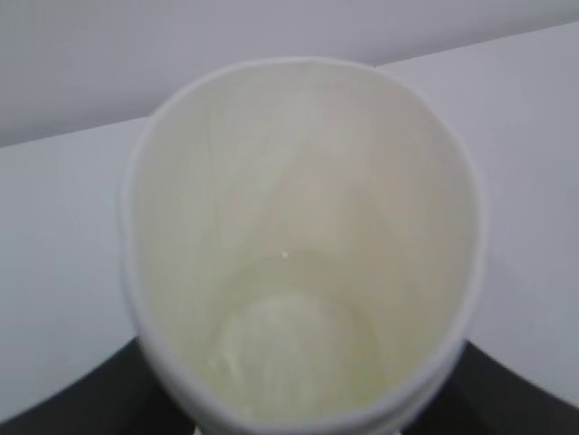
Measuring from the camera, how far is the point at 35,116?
0.332 metres

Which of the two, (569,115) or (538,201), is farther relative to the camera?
(569,115)

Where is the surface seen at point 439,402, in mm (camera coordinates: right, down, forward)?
(24, 32, 72)

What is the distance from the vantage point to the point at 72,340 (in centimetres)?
19.8

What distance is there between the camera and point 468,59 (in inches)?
14.74

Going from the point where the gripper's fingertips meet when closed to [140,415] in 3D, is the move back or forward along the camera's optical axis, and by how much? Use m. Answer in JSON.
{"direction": "back", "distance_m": 0.055}

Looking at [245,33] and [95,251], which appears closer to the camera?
[95,251]

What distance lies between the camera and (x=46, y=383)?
0.183 metres

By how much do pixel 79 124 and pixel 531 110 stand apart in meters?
0.330

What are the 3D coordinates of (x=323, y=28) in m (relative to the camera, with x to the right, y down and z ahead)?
(0.026, -0.134, 0.345)

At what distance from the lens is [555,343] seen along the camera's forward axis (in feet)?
0.578

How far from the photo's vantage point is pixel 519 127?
293 millimetres

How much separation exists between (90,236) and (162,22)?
0.515 feet

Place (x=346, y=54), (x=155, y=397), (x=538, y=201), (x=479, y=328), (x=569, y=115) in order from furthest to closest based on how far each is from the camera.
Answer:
1. (x=346, y=54)
2. (x=569, y=115)
3. (x=538, y=201)
4. (x=479, y=328)
5. (x=155, y=397)

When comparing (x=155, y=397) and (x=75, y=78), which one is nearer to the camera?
(x=155, y=397)

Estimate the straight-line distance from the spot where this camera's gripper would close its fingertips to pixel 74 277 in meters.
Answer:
0.154

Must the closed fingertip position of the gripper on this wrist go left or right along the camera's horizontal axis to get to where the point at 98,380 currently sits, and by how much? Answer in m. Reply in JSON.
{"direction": "left", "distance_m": 0.035}

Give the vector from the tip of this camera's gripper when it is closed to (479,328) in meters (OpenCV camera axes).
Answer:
(0.076, 0.020, 0.064)

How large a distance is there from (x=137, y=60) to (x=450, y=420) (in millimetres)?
319

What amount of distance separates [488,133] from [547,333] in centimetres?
14.9

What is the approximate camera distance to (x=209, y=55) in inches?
13.19

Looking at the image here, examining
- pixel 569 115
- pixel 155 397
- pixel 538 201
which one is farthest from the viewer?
pixel 569 115

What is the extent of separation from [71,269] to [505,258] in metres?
0.215

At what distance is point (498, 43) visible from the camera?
39.2cm

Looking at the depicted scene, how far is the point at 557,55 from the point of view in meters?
0.365

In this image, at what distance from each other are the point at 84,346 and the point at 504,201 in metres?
0.218

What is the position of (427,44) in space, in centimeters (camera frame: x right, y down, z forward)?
(11.8, -13.4, 38.2)
